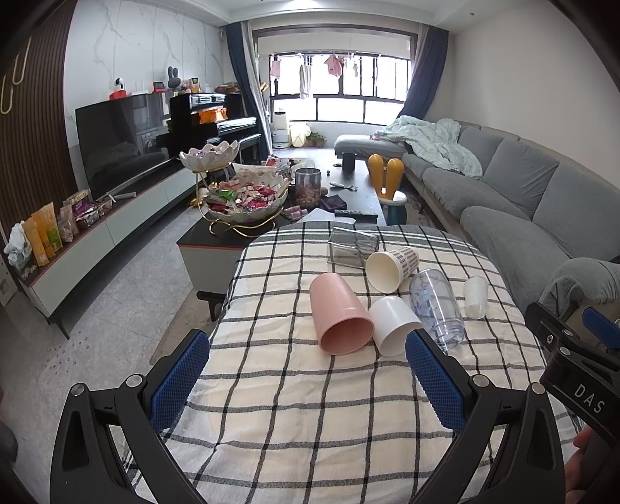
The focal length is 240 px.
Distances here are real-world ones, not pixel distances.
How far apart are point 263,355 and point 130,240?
1536 mm

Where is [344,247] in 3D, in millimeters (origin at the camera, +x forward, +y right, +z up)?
(513, 80, 35)

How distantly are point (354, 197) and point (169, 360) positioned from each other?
1006mm

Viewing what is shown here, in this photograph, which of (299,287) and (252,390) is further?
(299,287)

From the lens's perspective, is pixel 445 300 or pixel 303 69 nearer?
pixel 445 300

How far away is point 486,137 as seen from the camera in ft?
5.018

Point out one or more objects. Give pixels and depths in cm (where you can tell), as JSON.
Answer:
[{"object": "small translucent cup", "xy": [476, 297], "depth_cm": 33.2}, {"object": "checked tablecloth", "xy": [310, 407], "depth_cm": 24.5}, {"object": "pink cup", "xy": [339, 320], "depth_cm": 26.8}, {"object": "plaid paper cup", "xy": [391, 268], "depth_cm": 37.1}, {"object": "clear plastic bottle-like cup", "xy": [436, 306]}, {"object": "white cup", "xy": [393, 326], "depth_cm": 26.9}]

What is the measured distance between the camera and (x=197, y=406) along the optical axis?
0.769ft

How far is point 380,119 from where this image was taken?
12.638ft

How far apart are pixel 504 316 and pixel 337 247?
1.258ft

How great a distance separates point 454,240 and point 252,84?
134.15 inches

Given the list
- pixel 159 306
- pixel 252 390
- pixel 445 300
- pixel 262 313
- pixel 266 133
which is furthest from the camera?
pixel 266 133

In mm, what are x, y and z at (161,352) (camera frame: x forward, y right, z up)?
(801, -604, -370)

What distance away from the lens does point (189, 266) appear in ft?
2.489

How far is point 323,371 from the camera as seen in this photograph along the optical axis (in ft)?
0.936

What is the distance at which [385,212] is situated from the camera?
1.463 metres

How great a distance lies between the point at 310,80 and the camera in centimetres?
336.0

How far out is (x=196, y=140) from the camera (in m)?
1.977
